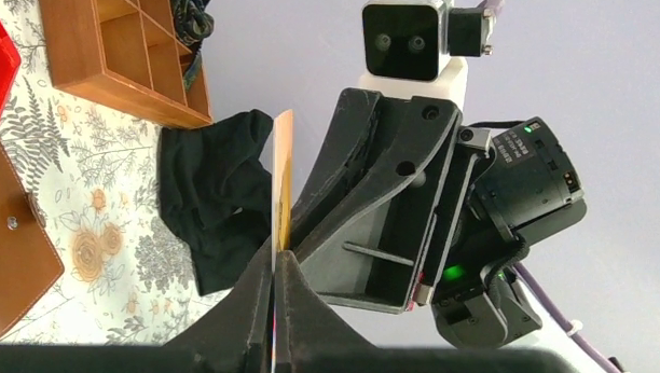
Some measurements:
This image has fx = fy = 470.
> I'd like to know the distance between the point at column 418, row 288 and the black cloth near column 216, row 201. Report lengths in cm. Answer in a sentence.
A string stretched from the point at column 418, row 288 to the black cloth near column 216, row 201 would measure 42.1 cm.
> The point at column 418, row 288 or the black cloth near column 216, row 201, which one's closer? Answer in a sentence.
Between the black cloth near column 216, row 201 and the point at column 418, row 288, the lens is nearest to the point at column 418, row 288.
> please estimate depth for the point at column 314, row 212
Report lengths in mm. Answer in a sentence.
From the viewpoint of this photo, the point at column 314, row 212 is 189 mm away.
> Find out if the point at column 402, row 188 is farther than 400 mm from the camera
no
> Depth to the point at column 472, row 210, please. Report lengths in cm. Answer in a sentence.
The range from the camera to the point at column 472, row 210 is 30.7 cm.
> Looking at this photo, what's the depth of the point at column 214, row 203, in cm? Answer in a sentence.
Looking through the camera, the point at column 214, row 203 is about 59.6 cm away.
